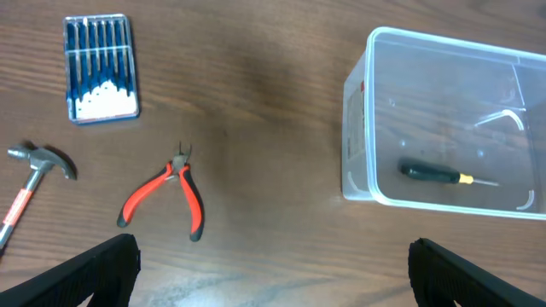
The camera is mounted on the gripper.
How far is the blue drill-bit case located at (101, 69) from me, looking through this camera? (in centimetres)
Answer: 32.4
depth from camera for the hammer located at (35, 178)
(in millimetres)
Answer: 286
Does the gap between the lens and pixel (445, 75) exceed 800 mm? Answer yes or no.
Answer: No.
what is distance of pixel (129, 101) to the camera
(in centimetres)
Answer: 32.1
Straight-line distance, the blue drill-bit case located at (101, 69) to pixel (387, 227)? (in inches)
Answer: 15.4
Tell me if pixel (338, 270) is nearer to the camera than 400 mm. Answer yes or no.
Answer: Yes.
